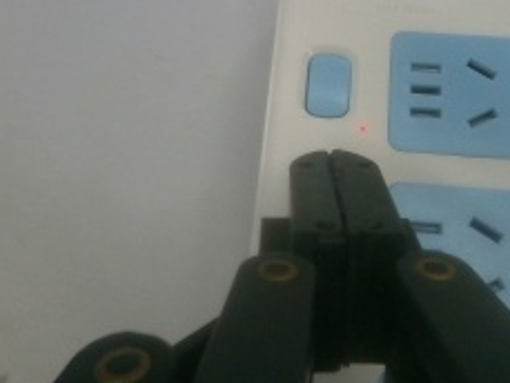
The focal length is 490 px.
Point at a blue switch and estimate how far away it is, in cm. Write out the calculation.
Pixel: (328, 85)
Opposite edges: (306, 85), (350, 85)
Apparent span = 350 − 306 = 44 px
Real span ≈ 1.2 cm
Depth = focal length × real span ÷ apparent span = 490 × 1.2 ÷ 44 = 13.4 cm
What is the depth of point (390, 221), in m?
0.08
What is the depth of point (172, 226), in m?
0.15
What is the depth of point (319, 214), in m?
0.08
